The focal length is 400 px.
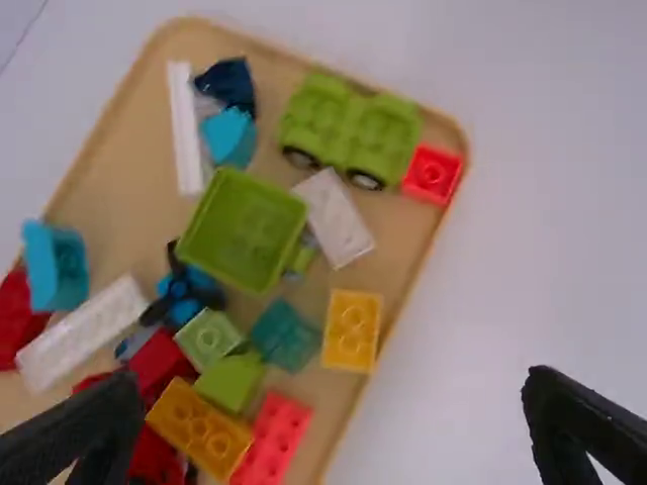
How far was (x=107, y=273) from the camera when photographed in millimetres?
292

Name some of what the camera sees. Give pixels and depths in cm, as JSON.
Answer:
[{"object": "red block", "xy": [434, 175], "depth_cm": 26.1}, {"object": "wooden tray", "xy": [122, 197], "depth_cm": 30.1}, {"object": "small yellow block", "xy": [353, 329], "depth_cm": 24.5}]

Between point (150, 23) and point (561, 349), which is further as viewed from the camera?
point (150, 23)

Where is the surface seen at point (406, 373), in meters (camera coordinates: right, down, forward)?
(0.050, 0.085, 0.262)

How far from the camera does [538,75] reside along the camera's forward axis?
290 millimetres

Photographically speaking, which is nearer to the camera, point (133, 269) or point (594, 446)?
point (594, 446)

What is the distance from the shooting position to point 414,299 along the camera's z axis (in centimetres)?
27.0

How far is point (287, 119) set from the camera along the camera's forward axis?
10.76 inches

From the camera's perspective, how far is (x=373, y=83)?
301mm

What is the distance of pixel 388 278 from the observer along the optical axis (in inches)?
10.64

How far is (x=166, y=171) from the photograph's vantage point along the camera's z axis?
11.85 inches

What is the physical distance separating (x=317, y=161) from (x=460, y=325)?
0.147 metres

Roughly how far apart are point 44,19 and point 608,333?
50.8cm

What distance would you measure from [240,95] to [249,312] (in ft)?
0.495

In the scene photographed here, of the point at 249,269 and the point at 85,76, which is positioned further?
the point at 85,76

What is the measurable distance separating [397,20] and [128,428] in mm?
327

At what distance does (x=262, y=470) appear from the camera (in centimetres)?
24.8

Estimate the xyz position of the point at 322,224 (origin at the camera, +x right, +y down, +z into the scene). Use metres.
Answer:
(-0.006, -0.015, 0.268)
